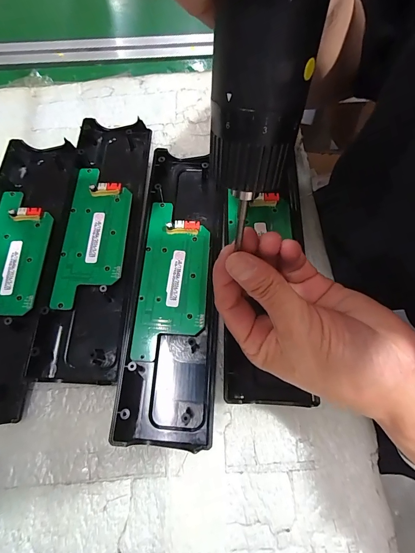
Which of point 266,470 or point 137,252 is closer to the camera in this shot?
point 266,470

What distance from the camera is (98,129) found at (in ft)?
1.002

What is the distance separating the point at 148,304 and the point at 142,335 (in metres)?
0.025

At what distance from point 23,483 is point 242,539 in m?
0.152

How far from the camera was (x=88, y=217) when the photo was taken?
27.0cm

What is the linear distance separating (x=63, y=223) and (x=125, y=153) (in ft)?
0.318

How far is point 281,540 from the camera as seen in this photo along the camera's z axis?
20.6 centimetres

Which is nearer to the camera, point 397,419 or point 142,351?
point 397,419

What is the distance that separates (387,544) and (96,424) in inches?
8.08

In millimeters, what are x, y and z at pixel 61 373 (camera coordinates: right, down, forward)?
(-111, 72, 228)

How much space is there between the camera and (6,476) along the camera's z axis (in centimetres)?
21.3

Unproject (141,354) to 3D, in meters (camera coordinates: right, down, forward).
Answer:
(-0.051, 0.059, 0.233)

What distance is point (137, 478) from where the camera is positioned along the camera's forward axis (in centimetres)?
21.5

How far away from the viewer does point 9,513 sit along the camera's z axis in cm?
20.6

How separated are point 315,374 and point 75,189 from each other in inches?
9.95

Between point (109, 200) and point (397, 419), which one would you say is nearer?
point (397, 419)

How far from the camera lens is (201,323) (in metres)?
0.240

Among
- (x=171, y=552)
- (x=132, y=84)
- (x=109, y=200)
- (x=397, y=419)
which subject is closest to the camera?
(x=397, y=419)

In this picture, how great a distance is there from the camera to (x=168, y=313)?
242mm

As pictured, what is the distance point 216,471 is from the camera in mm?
218

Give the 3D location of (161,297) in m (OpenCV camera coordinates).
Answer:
(-0.038, 0.016, 0.246)

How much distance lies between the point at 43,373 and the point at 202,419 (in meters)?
0.126

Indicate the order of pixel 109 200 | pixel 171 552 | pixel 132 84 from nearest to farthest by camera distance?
pixel 171 552 → pixel 109 200 → pixel 132 84
